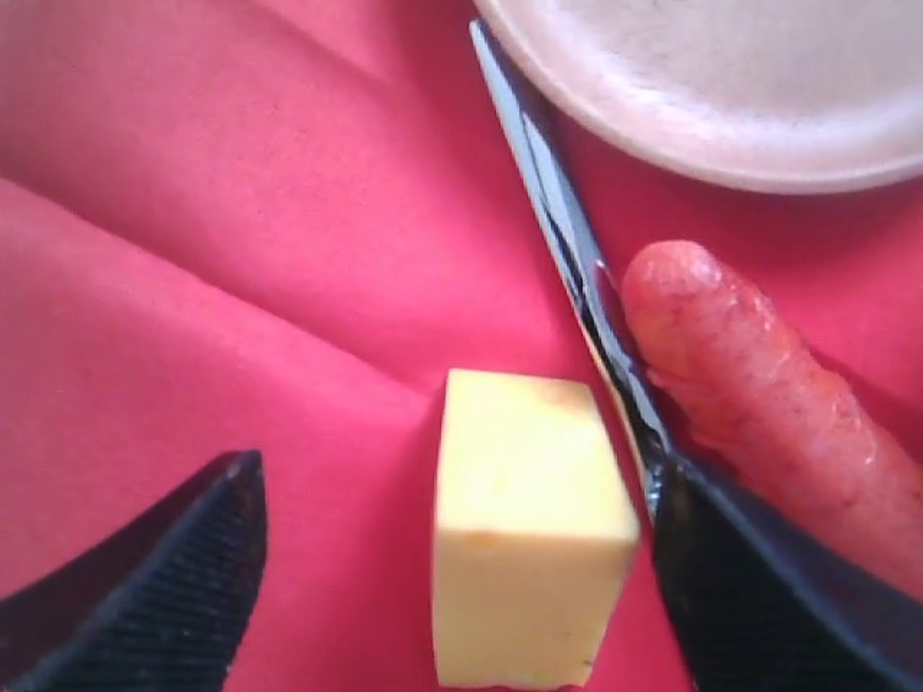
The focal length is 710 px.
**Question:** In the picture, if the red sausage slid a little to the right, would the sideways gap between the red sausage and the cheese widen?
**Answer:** yes

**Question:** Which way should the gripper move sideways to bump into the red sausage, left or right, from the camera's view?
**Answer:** right

